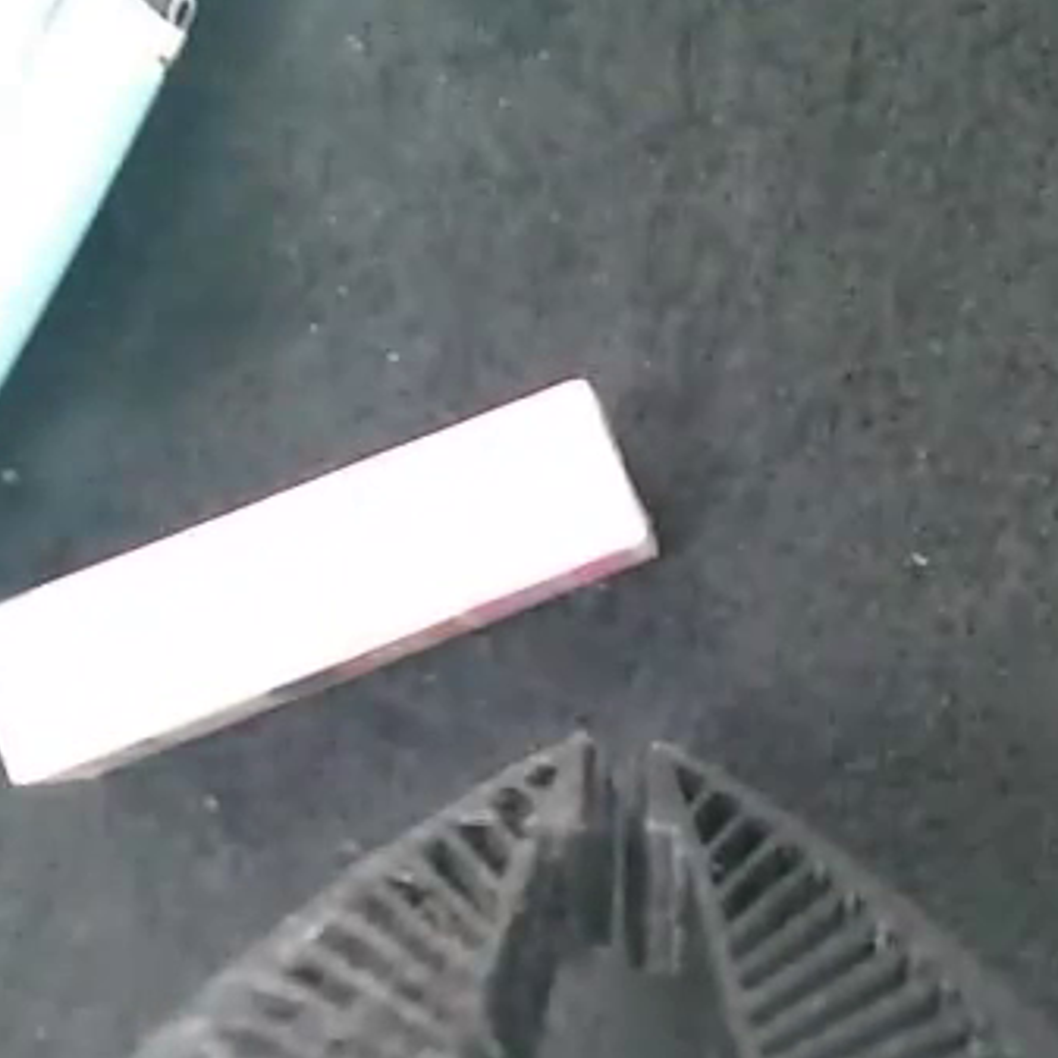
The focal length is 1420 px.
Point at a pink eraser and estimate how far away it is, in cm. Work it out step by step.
Location: (302, 629)
Edge pixels: (271, 498), (341, 680)
Size in the image = sqrt((341 - 271)**2 + (680 - 498)**2) = 195 px
True size ~ 2.2 cm
Distance = focal length * true size / size in the image = 1420 * 2.2 / 195 = 16.0 cm
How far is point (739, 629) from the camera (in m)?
0.171
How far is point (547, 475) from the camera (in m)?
0.157
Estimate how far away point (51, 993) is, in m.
0.172
